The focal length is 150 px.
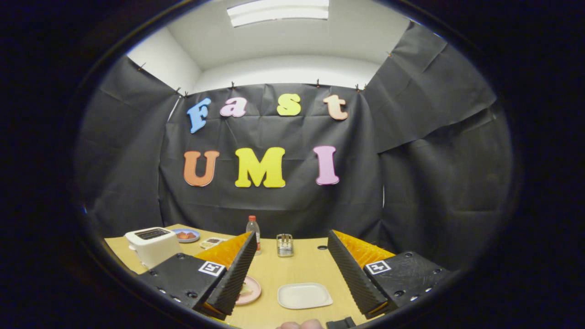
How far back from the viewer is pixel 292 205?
96.3 cm

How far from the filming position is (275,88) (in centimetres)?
114.0

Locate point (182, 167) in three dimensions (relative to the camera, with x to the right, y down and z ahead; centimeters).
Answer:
(-92.5, 1.1, 91.8)

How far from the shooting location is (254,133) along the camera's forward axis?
1046 millimetres

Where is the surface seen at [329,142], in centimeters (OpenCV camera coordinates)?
(24.4, -20.8, 106.1)

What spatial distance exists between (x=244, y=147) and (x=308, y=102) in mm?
676

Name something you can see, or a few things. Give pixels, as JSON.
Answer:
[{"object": "toaster", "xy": [153, 244]}, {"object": "white tray", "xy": [305, 295]}]

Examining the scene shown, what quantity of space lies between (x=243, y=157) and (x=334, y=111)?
0.829 m

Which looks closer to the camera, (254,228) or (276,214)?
(254,228)

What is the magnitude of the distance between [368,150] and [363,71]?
1.215m

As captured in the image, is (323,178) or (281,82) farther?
(281,82)

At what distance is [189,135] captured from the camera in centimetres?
98.9

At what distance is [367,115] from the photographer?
3.522ft

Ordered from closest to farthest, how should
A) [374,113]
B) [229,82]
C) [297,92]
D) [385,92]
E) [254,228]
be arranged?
1. [254,228]
2. [385,92]
3. [374,113]
4. [297,92]
5. [229,82]

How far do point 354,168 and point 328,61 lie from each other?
61.45 inches

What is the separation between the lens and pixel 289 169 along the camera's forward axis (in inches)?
40.32

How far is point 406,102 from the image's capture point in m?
0.615

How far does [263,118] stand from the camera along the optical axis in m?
1.077
